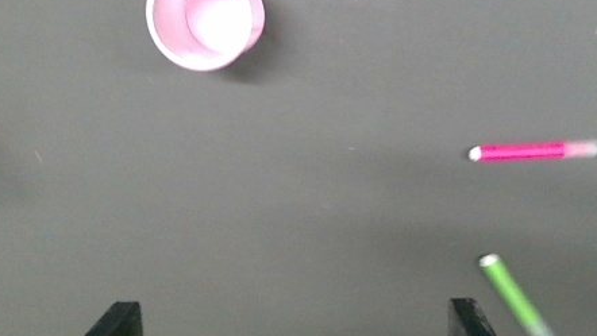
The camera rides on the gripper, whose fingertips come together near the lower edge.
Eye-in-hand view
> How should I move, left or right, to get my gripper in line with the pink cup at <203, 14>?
Left.
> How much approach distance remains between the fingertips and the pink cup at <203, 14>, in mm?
384 mm along the approach axis.
